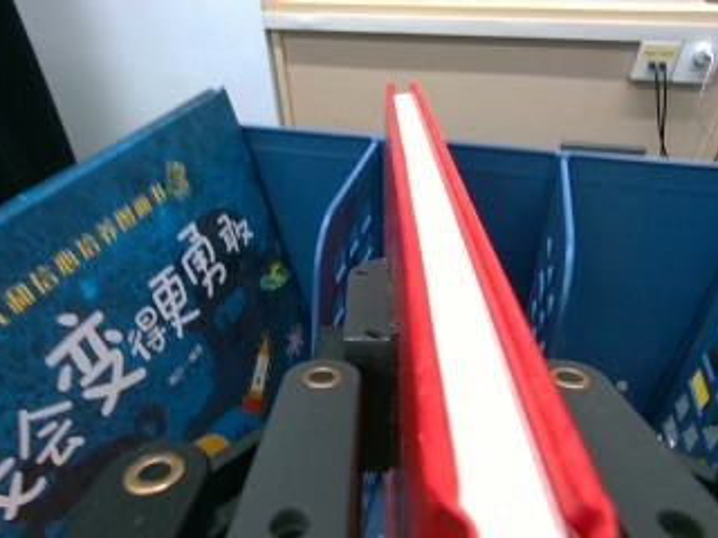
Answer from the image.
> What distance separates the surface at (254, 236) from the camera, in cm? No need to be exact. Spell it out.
twenty-six centimetres
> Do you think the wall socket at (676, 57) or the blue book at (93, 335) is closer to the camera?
the blue book
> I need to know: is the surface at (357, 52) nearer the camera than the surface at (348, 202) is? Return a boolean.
false
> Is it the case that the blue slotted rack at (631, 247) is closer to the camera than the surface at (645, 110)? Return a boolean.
true
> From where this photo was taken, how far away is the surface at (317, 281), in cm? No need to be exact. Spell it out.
seventeen centimetres
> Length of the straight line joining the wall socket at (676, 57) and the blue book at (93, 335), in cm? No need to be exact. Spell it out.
one hundred thirty-three centimetres
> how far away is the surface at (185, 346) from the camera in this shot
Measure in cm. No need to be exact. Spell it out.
twenty-one centimetres
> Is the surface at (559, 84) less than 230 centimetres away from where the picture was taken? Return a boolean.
true
